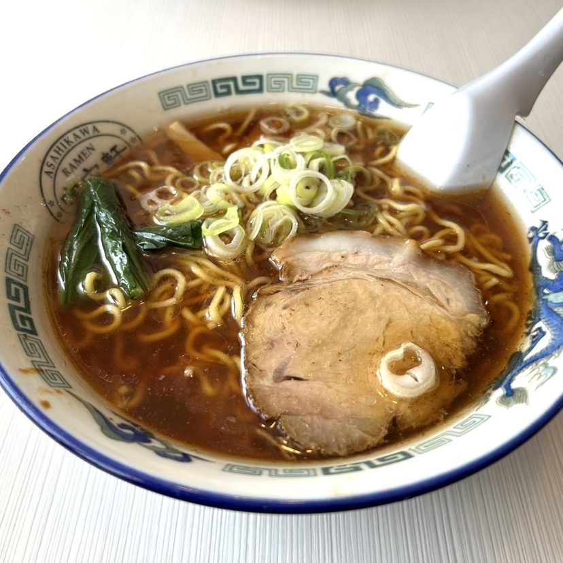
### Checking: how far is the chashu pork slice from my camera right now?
around 0.226 m

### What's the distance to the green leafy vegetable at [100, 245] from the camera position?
around 0.252 m

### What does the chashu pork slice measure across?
around 0.085 m

